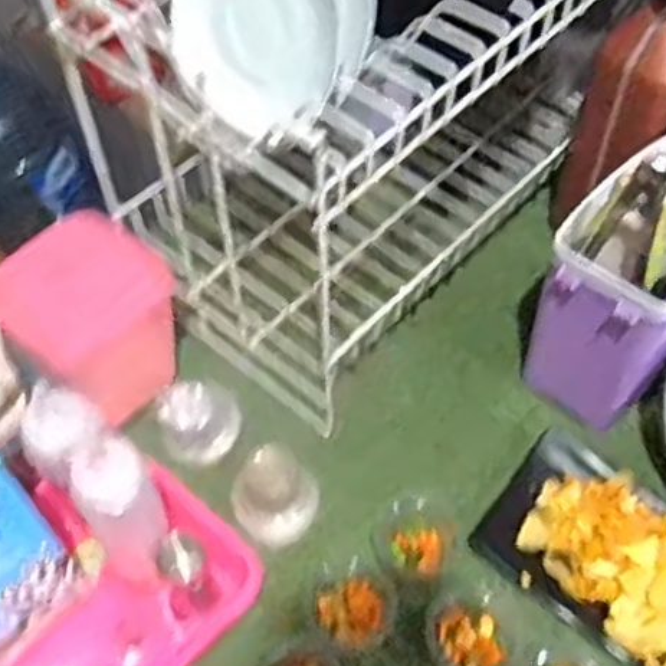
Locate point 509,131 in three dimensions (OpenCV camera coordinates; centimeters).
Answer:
(17.0, -19.4, 82.1)

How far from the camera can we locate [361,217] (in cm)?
76.6

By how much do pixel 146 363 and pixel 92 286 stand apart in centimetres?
7.5

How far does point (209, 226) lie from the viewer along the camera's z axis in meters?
0.73

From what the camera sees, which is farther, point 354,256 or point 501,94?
point 501,94

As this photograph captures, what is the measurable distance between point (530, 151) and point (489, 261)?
4.26 inches

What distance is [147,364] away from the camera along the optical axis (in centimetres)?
69.0

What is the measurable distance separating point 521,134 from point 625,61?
0.19 meters

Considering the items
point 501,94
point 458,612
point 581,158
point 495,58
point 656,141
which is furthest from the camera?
point 501,94

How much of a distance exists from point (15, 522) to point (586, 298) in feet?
1.32

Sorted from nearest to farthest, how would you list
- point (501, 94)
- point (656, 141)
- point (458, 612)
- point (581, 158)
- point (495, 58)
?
point (495, 58), point (458, 612), point (656, 141), point (581, 158), point (501, 94)

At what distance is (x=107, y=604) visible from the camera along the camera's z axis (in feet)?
2.02

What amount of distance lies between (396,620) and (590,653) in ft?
0.44

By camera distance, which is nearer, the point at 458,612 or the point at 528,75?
the point at 458,612

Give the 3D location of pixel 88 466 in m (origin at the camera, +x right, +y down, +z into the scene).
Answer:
(-0.145, 0.079, 0.503)

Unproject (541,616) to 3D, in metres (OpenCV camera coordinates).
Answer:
(0.144, 0.195, 0.594)

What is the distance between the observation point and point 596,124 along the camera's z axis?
691mm

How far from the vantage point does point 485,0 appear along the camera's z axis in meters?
0.54

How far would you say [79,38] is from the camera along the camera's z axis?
56.5 centimetres

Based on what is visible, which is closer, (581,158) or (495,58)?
(495,58)

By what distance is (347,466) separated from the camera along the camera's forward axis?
0.69m

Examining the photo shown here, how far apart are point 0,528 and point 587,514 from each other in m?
0.40

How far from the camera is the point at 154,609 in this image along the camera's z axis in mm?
614
